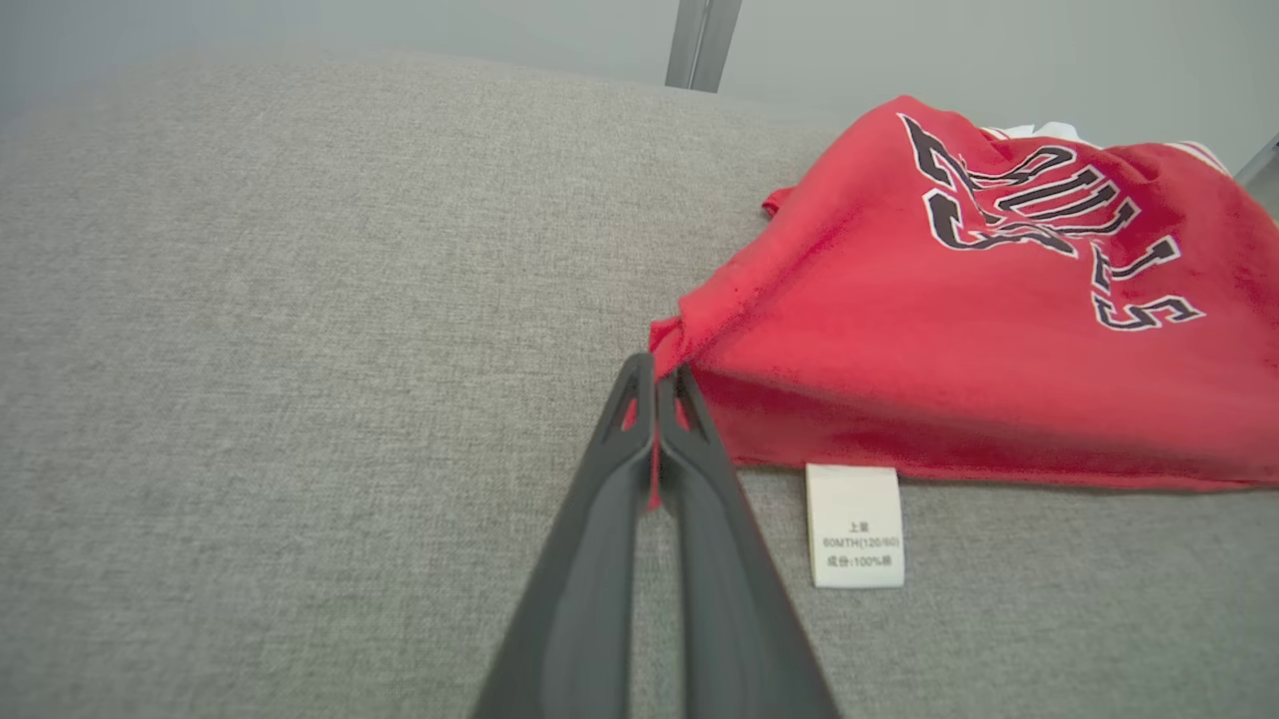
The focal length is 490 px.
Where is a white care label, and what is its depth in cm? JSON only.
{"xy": [854, 497], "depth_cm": 13.9}
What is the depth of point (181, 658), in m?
0.096
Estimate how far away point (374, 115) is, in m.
0.244
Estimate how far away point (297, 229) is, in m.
0.179
